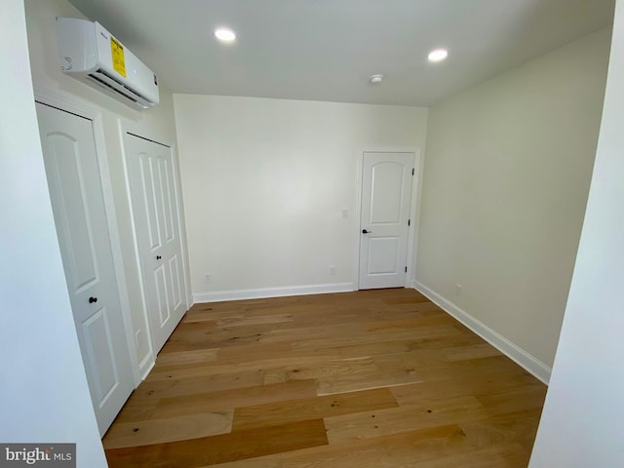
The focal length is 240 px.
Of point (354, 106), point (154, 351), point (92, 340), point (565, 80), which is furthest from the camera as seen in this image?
point (354, 106)

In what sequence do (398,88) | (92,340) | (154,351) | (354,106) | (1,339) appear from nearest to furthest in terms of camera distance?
(1,339), (92,340), (154,351), (398,88), (354,106)

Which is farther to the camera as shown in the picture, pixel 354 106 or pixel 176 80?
pixel 354 106

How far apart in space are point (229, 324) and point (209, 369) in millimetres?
675

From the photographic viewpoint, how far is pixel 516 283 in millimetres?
2150

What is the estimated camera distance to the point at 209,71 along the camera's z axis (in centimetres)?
217

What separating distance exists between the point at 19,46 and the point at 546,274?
310 cm

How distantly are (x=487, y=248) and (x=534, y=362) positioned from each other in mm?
1028

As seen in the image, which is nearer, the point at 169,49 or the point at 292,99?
the point at 169,49

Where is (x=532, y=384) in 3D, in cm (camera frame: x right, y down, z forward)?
(176, 120, 190)

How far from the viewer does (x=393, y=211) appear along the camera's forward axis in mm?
3467

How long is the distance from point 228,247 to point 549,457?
3.12 meters

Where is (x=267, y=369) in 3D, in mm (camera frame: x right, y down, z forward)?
(-386, 1174, 2074)

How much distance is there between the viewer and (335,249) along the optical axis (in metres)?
3.43

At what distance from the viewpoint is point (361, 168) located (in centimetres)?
327

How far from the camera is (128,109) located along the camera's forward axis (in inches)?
72.0

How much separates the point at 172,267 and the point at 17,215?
6.95ft

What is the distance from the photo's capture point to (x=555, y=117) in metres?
1.82

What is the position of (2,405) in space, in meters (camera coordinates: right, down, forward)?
(-0.78, 0.43, 0.60)

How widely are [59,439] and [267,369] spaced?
4.85 feet

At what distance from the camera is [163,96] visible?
8.05 ft

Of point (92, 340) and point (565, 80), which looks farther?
point (565, 80)

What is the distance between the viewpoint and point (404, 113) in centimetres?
321
